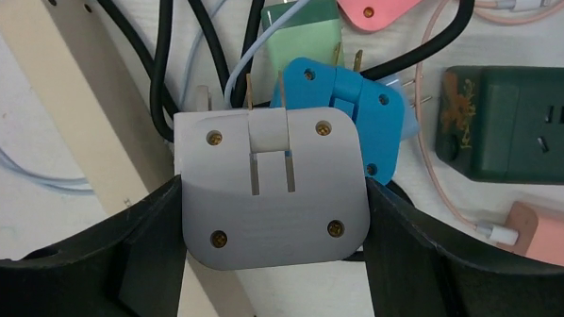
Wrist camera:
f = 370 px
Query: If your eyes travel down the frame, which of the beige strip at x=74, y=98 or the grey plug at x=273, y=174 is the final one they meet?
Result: the grey plug
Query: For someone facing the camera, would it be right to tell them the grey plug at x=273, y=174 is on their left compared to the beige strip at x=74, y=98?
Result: yes
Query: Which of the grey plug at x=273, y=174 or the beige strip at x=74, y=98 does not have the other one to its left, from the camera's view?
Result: the beige strip
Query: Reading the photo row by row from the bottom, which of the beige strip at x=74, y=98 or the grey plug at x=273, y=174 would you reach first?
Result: the grey plug
